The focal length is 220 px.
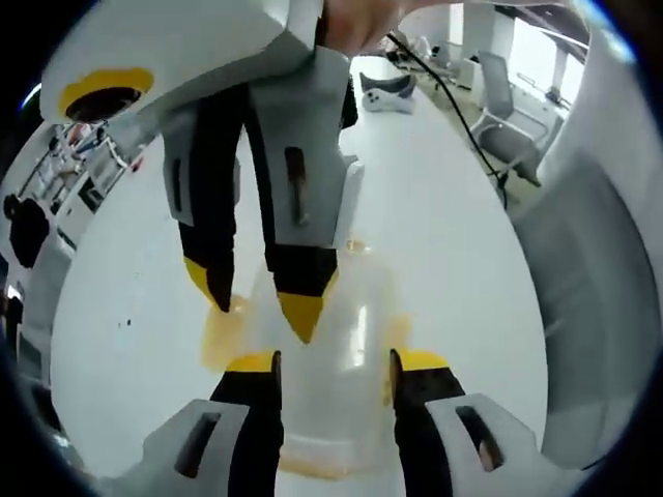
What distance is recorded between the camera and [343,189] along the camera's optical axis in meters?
0.063

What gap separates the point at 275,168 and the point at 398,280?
0.199 metres

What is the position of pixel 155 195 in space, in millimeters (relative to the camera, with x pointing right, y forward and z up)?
(-429, 378, 127)

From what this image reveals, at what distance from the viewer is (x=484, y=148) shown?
3.118ft

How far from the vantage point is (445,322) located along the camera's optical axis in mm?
200

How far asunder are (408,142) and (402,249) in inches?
10.11

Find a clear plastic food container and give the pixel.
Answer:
[346, 312]

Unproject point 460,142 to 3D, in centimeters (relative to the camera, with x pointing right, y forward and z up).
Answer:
(27.2, 38.8, 23.5)

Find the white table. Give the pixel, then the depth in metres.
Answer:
(456, 227), 0.264 metres

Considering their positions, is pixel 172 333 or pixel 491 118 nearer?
pixel 172 333

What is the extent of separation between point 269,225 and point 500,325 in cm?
25.6

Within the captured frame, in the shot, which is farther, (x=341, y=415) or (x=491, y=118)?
(x=491, y=118)

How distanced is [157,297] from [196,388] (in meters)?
0.147

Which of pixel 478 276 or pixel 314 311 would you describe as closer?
pixel 314 311

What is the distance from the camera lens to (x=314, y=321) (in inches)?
3.65

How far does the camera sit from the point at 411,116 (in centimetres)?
45.7

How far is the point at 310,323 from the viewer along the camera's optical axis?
0.308 ft

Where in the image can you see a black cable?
(456,108)

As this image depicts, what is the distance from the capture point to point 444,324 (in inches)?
7.82

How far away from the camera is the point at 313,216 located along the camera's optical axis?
0.220ft
